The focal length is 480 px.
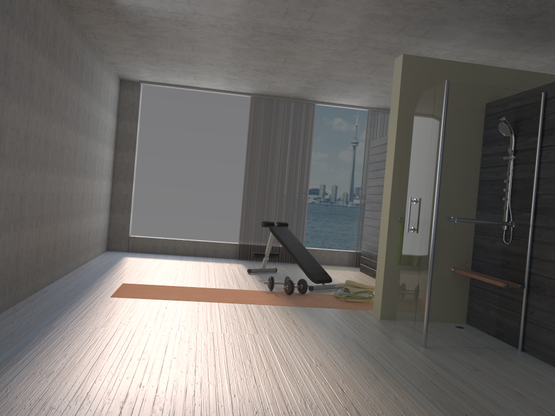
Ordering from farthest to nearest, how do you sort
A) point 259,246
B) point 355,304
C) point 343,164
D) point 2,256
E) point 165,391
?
point 343,164
point 259,246
point 355,304
point 2,256
point 165,391

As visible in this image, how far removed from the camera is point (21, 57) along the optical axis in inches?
146

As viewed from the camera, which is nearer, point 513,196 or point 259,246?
point 513,196

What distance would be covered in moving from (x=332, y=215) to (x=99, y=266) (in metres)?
32.5

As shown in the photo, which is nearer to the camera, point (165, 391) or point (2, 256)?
point (165, 391)

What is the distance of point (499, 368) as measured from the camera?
3.36m

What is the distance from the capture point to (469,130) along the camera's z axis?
3721 millimetres

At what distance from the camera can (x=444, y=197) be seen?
370 cm

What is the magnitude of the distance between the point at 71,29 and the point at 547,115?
4.51m

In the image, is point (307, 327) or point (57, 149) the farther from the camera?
point (57, 149)

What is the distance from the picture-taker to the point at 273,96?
7974mm

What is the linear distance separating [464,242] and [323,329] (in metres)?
1.33

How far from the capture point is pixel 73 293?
4.56 meters

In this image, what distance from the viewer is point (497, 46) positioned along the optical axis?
15.8 ft

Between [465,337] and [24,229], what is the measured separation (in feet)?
12.2

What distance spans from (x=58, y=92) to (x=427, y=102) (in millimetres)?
3437

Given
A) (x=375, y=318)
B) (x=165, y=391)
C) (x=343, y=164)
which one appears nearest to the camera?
(x=165, y=391)

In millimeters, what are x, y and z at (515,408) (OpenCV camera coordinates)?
(1323, 1116, 2670)

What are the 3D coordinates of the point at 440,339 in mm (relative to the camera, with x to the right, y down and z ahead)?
(1269, 1025, 3733)

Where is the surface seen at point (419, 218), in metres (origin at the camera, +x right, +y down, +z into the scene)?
(1.17, 0.08, 3.95)

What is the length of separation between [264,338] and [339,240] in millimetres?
34577

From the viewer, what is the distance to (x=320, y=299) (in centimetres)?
528

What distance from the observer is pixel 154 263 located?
6863 mm
